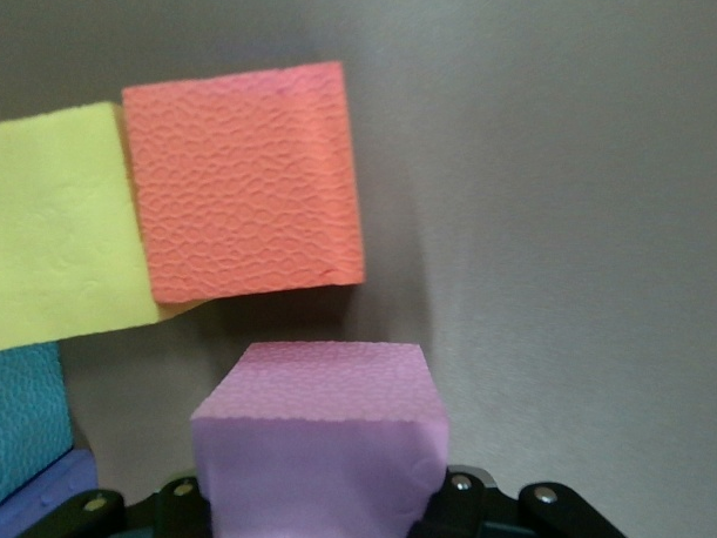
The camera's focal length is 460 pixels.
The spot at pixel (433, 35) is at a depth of 18.1 centimetres.
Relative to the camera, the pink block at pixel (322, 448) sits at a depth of 10.1 centimetres.
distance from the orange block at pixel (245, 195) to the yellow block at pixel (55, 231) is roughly 5.8 centimetres
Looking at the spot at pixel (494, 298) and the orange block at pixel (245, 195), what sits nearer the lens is the orange block at pixel (245, 195).
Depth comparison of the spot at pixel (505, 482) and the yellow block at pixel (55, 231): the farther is the spot at pixel (505, 482).
